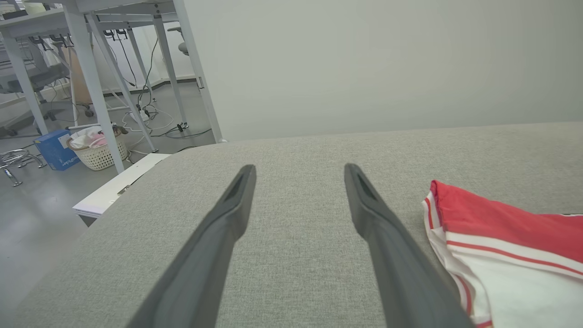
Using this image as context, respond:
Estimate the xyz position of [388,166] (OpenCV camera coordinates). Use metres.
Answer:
(0.148, 0.016, 0.339)

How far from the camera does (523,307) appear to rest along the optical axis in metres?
0.149

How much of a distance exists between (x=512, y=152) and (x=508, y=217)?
0.213 m

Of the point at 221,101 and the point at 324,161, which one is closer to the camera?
the point at 324,161

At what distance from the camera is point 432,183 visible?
0.750 ft

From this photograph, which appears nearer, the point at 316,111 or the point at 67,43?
the point at 316,111

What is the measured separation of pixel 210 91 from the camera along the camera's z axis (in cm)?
70.1

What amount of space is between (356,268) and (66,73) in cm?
302.8

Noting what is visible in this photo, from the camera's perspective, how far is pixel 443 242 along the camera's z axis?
0.690ft

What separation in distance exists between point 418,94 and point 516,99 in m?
0.280

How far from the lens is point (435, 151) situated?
0.362m

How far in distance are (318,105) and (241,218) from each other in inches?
24.99

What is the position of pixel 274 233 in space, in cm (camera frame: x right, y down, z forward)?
(-2.0, 9.0, 25.6)

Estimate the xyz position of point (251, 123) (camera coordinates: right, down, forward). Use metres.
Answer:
(-0.135, -0.109, 0.744)

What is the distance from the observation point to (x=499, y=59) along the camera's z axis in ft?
1.845

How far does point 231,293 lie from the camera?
207mm

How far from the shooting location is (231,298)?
20.3cm

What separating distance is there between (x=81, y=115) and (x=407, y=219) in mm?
2996

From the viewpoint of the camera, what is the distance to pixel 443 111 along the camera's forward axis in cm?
65.0

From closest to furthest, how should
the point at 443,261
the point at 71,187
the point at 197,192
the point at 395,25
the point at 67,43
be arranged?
the point at 443,261, the point at 197,192, the point at 395,25, the point at 71,187, the point at 67,43

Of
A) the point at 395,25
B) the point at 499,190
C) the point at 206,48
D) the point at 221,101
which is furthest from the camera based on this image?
the point at 221,101

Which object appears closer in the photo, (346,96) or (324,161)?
(324,161)

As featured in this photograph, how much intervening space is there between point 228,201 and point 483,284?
0.661 feet
